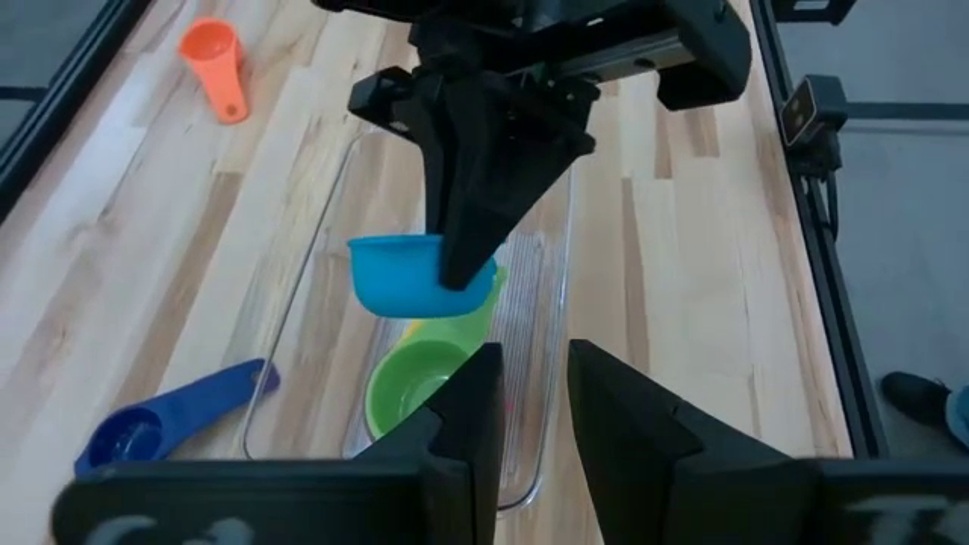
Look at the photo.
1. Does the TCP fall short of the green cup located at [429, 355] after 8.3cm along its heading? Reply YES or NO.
YES
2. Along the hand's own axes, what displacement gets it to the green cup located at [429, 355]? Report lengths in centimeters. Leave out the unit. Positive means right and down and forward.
-5.0, 10.1, 18.8
